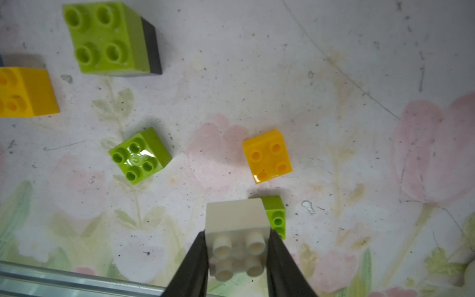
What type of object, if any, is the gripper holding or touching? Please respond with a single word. Brick
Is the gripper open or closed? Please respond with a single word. Closed
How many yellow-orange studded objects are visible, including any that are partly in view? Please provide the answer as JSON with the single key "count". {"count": 2}
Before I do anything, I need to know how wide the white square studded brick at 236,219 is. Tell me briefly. In reality, the white square studded brick at 236,219 is 3.2 centimeters wide.
